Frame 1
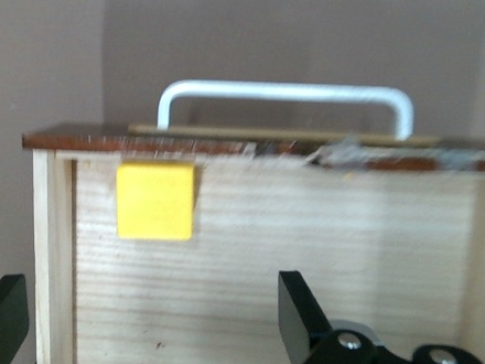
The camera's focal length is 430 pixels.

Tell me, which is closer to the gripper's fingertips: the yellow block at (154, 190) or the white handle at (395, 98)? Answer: yellow block
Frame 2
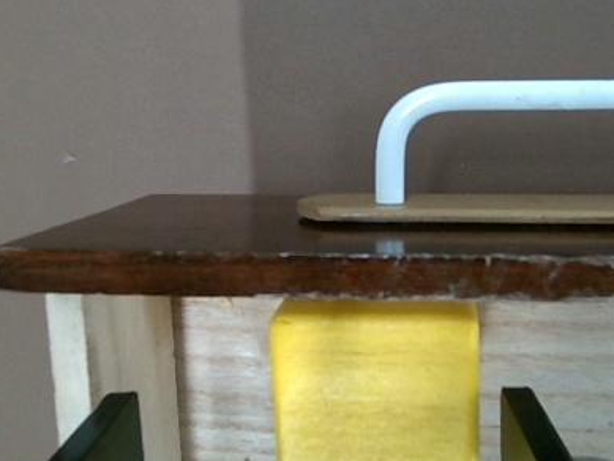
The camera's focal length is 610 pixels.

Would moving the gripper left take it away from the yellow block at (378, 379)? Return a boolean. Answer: True
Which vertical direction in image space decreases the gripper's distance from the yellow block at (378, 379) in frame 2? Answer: up
